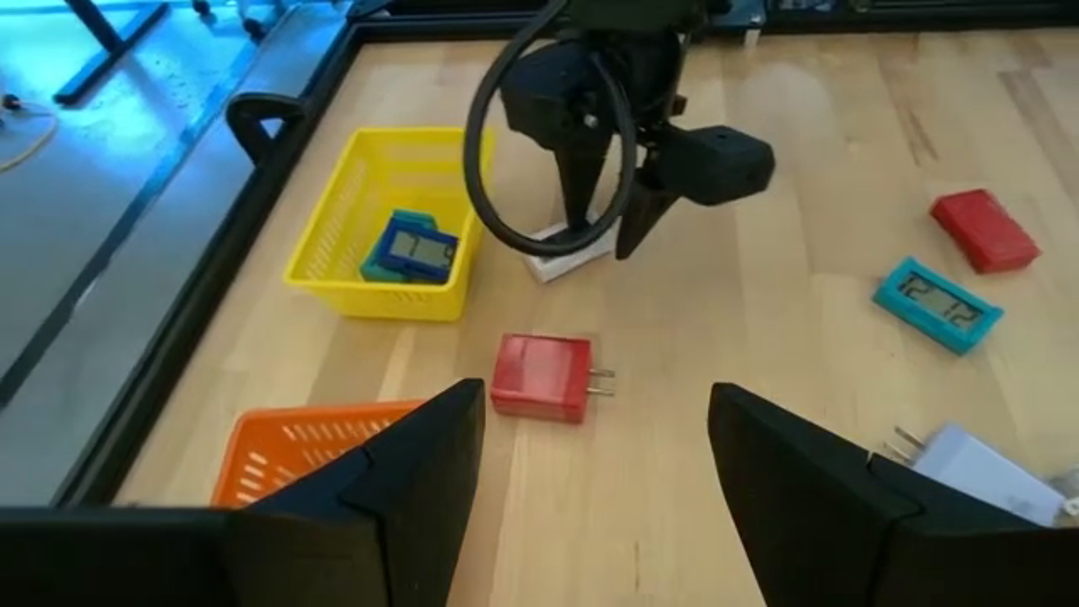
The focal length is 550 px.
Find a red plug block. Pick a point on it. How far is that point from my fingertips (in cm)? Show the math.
Where the fingertips would meet: pixel (595, 404), depth: about 11.0 cm
Red plug block: pixel (543, 375), depth: about 32.2 cm
Ahead = object depth - fingertip depth = 32.2 - 11.0 = 21.2 cm
Right of the fingertips: about -1.1 cm
Down from the fingertips: about 2.0 cm
Distance = sqrt(ahead^2 + right^2 + down^2) = sqrt(21.2^2 + (-1.1)^2 + 2.0^2) = 21.3 cm
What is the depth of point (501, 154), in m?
0.479
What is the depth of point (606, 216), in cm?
29.0
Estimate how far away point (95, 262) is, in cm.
165.2
